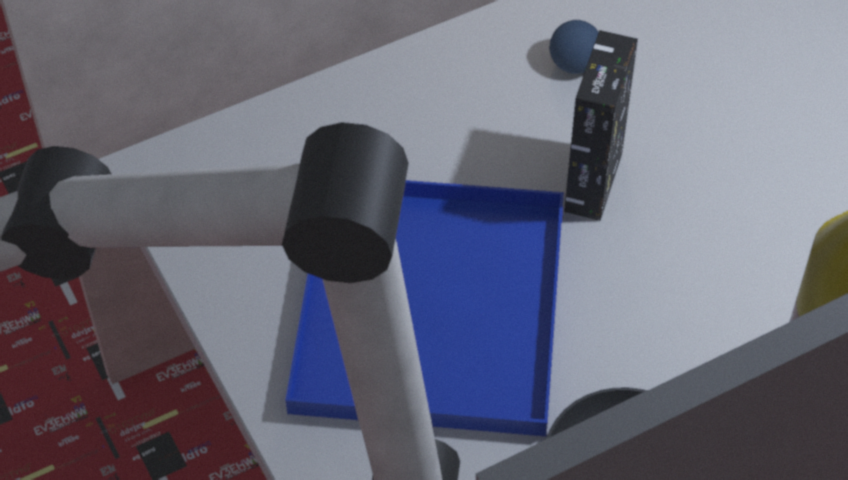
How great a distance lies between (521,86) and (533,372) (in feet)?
1.171

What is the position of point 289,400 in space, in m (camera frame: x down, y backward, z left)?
(0.145, -1.560, 0.122)

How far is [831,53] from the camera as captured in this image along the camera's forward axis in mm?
1843

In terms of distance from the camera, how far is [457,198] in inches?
67.81

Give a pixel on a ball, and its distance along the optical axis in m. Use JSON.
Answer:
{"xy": [572, 45], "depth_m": 1.785}

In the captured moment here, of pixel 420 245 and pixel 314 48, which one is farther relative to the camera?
pixel 314 48

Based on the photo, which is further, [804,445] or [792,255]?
[792,255]

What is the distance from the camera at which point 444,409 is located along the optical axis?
1.579 meters

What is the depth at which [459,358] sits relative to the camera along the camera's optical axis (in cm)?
161.2

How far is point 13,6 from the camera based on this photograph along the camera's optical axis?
1.879 metres

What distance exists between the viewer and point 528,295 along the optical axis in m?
1.654

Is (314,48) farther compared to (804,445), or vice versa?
(314,48)

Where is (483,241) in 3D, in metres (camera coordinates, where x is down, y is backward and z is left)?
(0.001, -1.693, -0.058)

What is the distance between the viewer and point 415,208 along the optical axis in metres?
1.717

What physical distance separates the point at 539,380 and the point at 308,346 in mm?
219

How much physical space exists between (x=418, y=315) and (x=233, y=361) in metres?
0.180

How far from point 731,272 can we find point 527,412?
0.846ft

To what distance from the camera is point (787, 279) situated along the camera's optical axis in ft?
5.471
